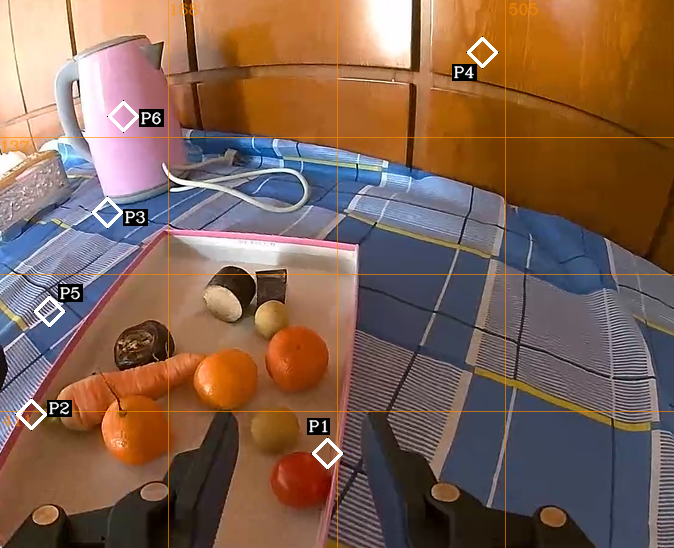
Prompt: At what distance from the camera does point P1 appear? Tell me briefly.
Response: It's 19.2 cm away.

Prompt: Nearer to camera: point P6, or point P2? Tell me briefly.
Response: The nearer one is point P2.

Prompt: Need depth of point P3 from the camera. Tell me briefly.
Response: The depth is 45.3 cm.

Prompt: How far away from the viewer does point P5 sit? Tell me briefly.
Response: 27.8 cm or so.

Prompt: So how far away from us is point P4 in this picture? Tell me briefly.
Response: Approximately 39.1 cm.

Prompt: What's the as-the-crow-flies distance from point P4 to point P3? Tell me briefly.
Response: Around 54.3 cm.

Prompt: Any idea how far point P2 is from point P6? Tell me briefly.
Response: They're about 40.5 cm apart.

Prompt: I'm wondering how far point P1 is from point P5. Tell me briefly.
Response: 29.0 cm or so.

